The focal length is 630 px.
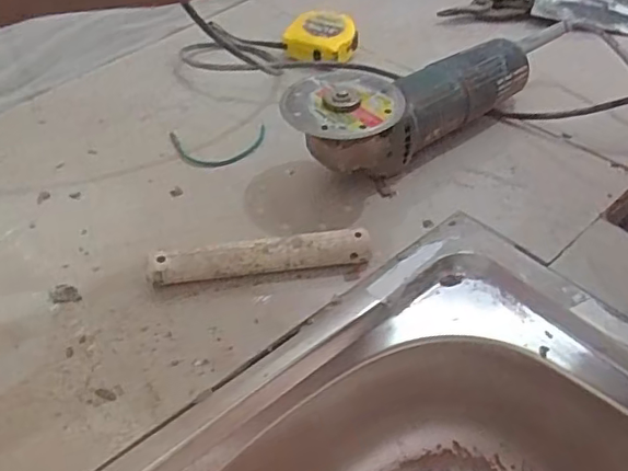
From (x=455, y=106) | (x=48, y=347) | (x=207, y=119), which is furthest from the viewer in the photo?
(x=207, y=119)

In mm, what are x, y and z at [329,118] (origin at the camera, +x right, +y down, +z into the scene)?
(12, -89, 481)

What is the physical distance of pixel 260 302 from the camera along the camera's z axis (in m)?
0.454

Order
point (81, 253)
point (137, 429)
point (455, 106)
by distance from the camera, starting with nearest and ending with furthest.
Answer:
point (137, 429), point (81, 253), point (455, 106)

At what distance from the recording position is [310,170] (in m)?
0.560

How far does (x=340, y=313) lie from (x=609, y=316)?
18.8 cm

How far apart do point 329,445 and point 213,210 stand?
210 millimetres

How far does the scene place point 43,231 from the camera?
51.3cm

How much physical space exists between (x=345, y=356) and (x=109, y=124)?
357 mm

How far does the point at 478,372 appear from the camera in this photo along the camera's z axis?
475mm

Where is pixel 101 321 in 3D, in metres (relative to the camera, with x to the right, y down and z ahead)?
(-0.150, 0.060, 0.445)

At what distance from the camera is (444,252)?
1.599 feet

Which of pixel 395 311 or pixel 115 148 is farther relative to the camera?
pixel 115 148

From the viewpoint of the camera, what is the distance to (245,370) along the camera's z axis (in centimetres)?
41.2

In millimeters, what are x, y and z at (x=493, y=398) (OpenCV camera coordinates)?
(136, 123, 477)

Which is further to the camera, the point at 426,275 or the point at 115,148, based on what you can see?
the point at 115,148

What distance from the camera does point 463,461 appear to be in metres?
0.498

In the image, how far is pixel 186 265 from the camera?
1.493 feet

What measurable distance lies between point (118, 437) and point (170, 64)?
0.447 meters

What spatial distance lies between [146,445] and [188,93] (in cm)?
40.5

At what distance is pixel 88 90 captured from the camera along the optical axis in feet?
2.203

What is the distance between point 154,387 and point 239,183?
0.209 m

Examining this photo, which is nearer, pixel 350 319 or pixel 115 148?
pixel 350 319
